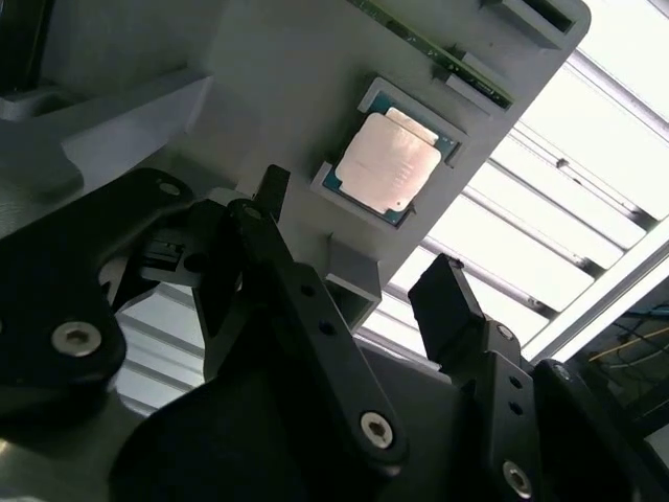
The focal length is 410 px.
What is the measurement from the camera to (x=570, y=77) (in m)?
0.206

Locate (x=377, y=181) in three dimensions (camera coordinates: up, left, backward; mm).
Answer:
(34, -23, -211)

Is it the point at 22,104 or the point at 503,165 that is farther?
the point at 503,165

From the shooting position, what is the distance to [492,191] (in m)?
0.236

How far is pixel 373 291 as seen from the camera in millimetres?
222

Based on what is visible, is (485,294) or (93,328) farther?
(485,294)

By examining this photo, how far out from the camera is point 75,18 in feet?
0.623

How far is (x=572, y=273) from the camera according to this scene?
10.32 inches

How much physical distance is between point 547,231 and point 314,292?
0.693ft

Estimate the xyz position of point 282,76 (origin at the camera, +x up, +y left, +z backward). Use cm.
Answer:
(8.4, 2.5, -20.2)

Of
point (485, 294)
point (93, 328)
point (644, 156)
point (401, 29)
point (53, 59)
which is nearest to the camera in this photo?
point (93, 328)

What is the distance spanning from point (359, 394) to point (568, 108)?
0.212m

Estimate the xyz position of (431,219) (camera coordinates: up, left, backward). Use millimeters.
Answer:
(17, -56, -238)

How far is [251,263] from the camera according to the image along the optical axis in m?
0.093

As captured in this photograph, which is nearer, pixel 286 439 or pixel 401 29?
pixel 286 439

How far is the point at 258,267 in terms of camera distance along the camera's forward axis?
0.091 meters

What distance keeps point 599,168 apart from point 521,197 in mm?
44

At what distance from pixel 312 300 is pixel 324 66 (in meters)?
0.153

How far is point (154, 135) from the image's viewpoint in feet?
0.539

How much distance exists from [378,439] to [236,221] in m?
0.064

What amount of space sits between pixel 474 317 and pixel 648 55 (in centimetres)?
18.0

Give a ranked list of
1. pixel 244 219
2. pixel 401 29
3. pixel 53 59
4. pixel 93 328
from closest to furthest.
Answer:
pixel 93 328 < pixel 244 219 < pixel 401 29 < pixel 53 59

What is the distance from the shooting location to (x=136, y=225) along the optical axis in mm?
85
